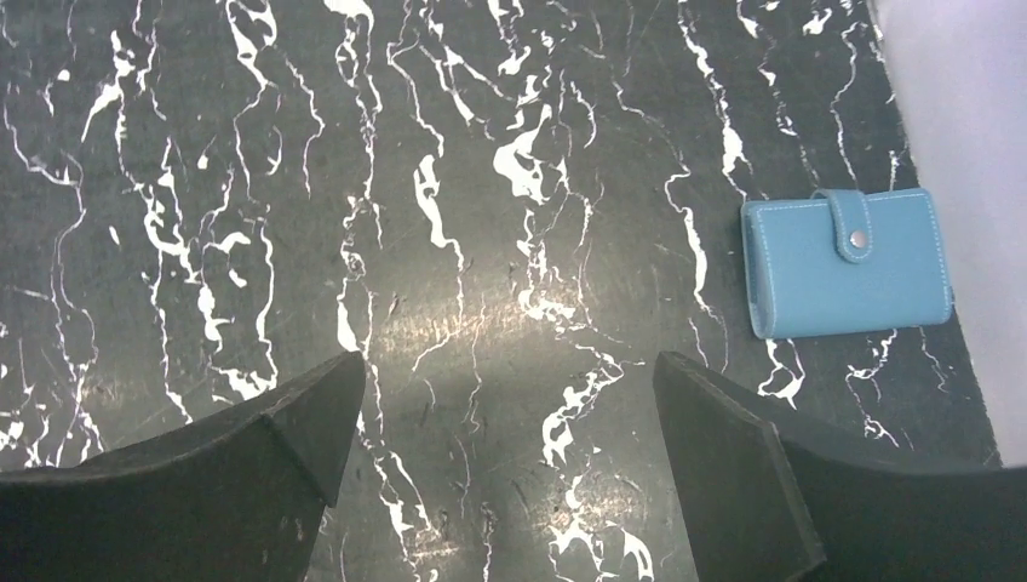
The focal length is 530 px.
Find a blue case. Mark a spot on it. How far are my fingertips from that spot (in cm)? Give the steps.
Where the fingertips would meet: at (507, 363), depth ≈ 14.9 cm
Blue case: at (847, 273), depth ≈ 27.6 cm
Ahead = object depth - fingertip depth = 27.6 - 14.9 = 12.7 cm
Right of the fingertips ≈ 17.8 cm
Down from the fingertips ≈ -3.1 cm
Total distance = sqrt(ahead^2 + right^2 + down^2) = sqrt(12.7^2 + 17.8^2 + (-3.1)^2) = 22.1 cm
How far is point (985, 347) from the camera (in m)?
0.302
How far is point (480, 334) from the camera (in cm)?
28.4
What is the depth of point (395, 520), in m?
0.269
